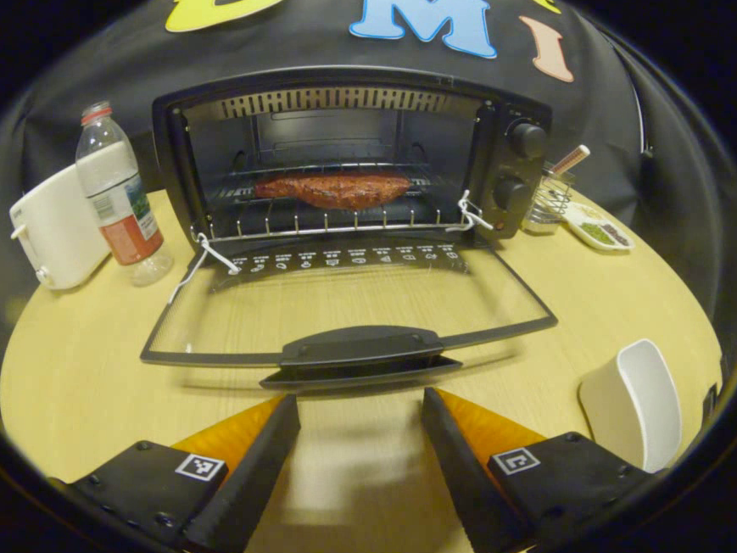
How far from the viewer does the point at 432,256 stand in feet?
0.916

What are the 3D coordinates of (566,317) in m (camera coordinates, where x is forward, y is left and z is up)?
(0.215, -0.200, -0.045)

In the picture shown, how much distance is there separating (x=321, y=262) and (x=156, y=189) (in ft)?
1.717

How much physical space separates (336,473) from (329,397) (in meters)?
0.059

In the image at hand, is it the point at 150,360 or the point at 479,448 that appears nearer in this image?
the point at 479,448

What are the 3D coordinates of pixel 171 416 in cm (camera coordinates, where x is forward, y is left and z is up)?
(12.9, 13.8, -11.4)

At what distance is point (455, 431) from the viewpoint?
0.096 m

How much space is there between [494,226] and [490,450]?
24.7 centimetres

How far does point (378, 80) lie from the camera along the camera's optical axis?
0.147 metres

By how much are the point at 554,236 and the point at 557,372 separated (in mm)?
263

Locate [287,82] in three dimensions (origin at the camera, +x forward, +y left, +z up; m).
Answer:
(0.137, 0.053, 0.155)

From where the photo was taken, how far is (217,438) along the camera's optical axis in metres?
0.083

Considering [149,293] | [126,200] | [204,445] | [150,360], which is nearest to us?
[204,445]

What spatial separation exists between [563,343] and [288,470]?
24.2cm

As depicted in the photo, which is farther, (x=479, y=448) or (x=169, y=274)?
(x=169, y=274)

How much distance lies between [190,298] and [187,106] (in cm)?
20.1

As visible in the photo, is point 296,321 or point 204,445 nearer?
point 204,445

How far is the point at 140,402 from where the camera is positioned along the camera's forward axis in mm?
131

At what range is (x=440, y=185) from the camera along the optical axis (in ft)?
0.929

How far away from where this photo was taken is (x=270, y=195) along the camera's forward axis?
28.6 cm

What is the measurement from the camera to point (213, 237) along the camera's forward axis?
0.759ft

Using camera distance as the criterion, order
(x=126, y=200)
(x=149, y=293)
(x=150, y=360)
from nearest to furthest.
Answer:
(x=150, y=360) < (x=126, y=200) < (x=149, y=293)

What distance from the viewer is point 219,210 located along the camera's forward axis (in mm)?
245
